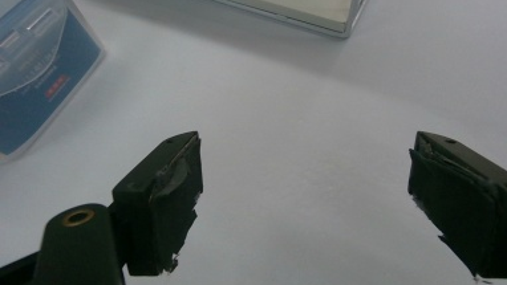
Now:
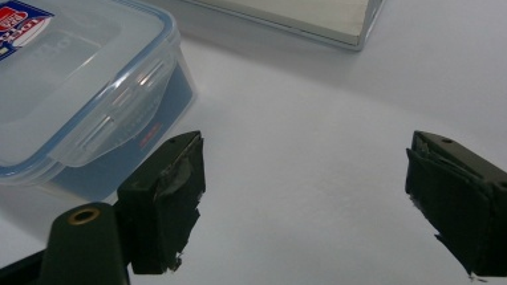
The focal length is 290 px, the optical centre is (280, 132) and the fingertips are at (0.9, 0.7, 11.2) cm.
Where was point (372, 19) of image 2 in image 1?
[359, 5]
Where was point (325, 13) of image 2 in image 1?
out of view
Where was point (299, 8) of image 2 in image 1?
out of view
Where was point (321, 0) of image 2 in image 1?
out of view
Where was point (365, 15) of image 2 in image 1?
[352, 1]
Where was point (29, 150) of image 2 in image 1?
out of view
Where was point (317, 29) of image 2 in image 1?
[303, 16]
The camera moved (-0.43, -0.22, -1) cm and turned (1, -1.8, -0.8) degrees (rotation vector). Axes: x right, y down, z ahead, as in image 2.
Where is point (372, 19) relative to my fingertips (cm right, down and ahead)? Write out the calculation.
Same point in image 1: (359, 5)
Lens distortion: small
Without the rotation = (359, 5) rotated by (-1, 1.8, 0.8) degrees = (370, 11)
Parallax in y = 11 - 19 = -8 px, too small to triangulate
Estimated depth ≈ 24.4 cm
Right of the camera = (x - centre x) · depth / focal length = (372 - 280) · 24.4 / 290 = 7.7 cm
Down from the camera = (y - centre y) · depth / focal length = (19 - 132) · 24.4 / 290 = -9.5 cm
From the fingertips = (right, down, depth) - fingertips = (7.7, -9.5, 24.4) - (0.9, 0.7, 11.2) = (6.8, -10.2, 13.2) cm
Between the fingers? no
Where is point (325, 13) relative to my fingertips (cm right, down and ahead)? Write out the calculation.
Same point in image 1: out of view, so can't triangulate
Estimated depth ≈ 24.8 cm
Right of the camera = (x - centre x) · depth / focal length = (325 - 280) · 24.8 / 290 = 3.8 cm
Down from the camera = (y - centre y) · depth / focal length = (13 - 132) · 24.8 / 290 = -10.2 cm
From the fingertips = (right, down, depth) - fingertips = (3.8, -10.2, 24.8) - (0.9, 0.7, 11.2) = (2.9, -10.9, 13.6) cm
Between the fingers? no
